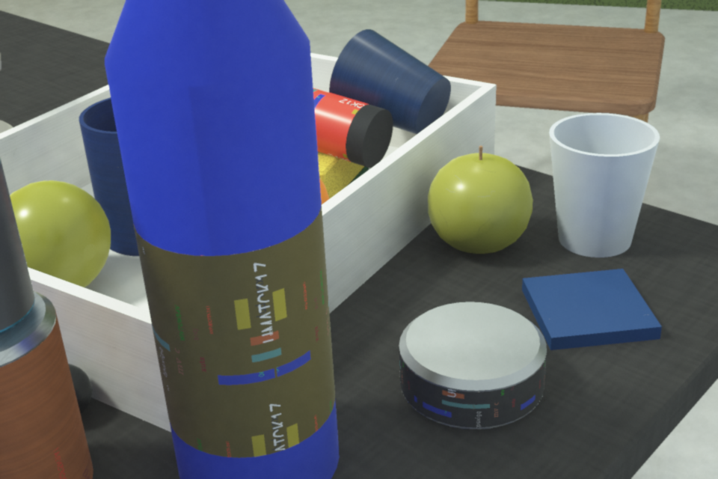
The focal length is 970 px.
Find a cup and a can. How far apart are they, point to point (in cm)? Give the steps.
Cup: pixel (390, 81), depth ≈ 76.0 cm
Can: pixel (473, 365), depth ≈ 54.0 cm
Offset across the image ≈ 19.8 cm
Depth offset = 76.0 − 54.0 = 22.0 cm
Total distance = √(offset across the image² + depth offset²) = √(19.8² + 22.0²) = 29.6 cm
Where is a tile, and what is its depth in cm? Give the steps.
Position in the image: (589, 309)
Edge pixels: (534, 314), (646, 303)
Apparent span = √((646 − 534)² + (314 − 303)²) = 113 px
Actual span ≈ 7.3 cm
Depth = focal length × actual span / apparent span = 970 × 7.3 / 113 = 62.7 cm
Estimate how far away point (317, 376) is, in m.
0.478
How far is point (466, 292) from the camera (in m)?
0.669
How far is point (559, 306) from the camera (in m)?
0.632
